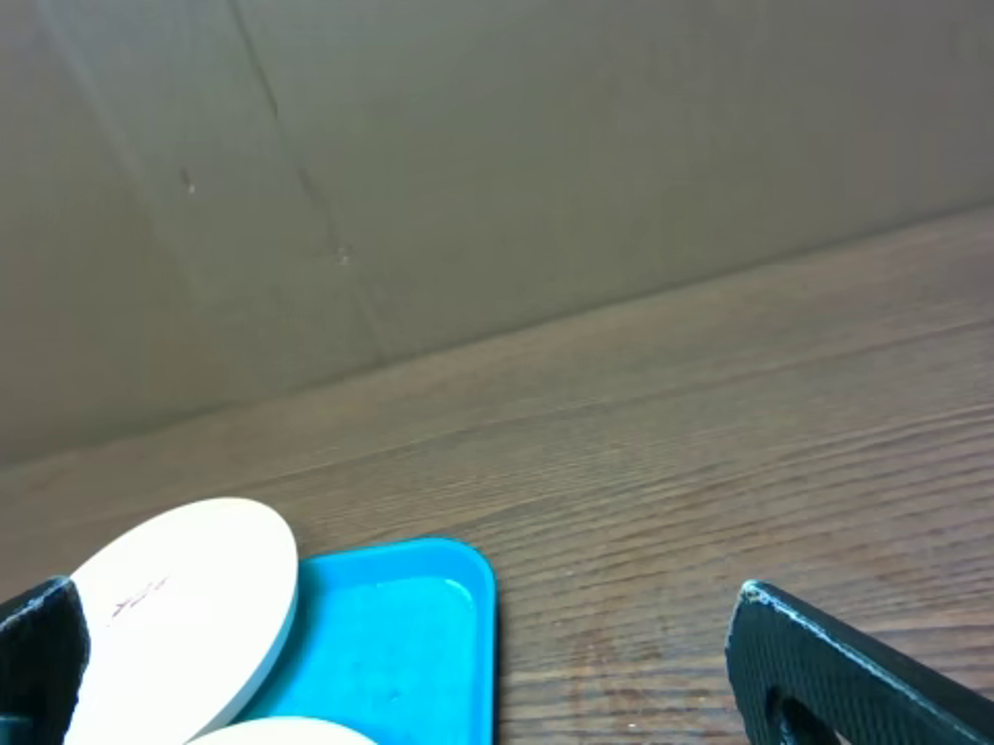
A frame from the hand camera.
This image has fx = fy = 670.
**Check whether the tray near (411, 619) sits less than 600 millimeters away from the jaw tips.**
yes

